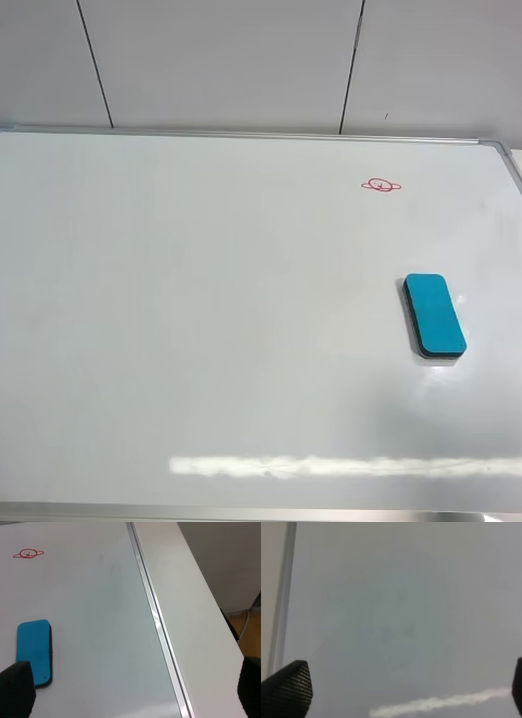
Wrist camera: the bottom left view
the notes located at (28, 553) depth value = 58.1 centimetres.
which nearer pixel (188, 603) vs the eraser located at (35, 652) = The eraser located at (35, 652).
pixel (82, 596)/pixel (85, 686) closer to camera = Pixel (85, 686).
